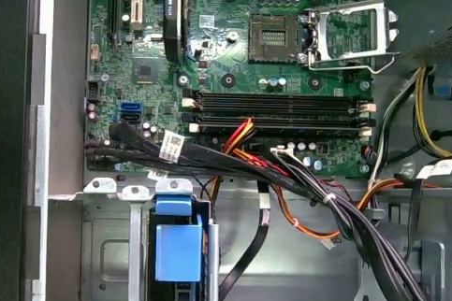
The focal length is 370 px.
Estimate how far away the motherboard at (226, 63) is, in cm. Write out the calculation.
True size ≈ 22.8 cm
Endpoints: (88, 60), (358, 66)
Apparent size = √((358 - 88)² + (66 - 60)²) = 270 px
Depth = focal length × true size / apparent size = 370 × 22.8 / 270 = 31.2 cm
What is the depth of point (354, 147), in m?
0.32
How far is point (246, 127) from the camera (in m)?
0.25
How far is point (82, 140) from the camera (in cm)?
30.9
